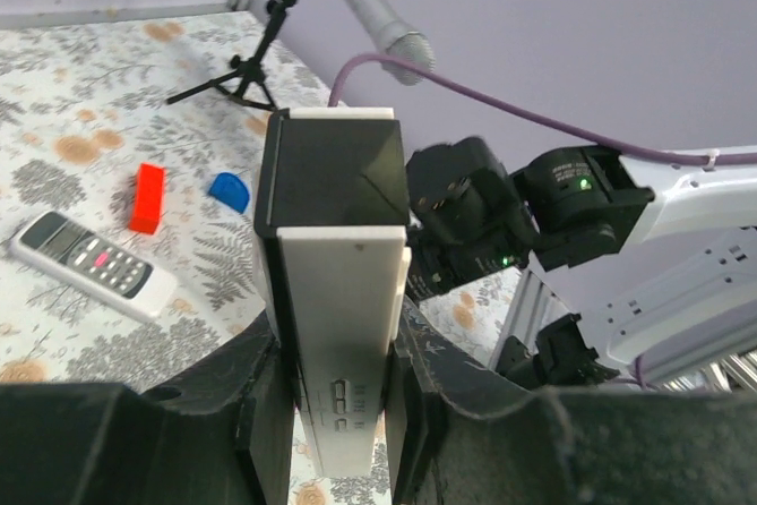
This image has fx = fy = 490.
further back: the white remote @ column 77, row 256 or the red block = the red block
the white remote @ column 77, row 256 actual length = 0.132 m
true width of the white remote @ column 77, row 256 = 0.052 m
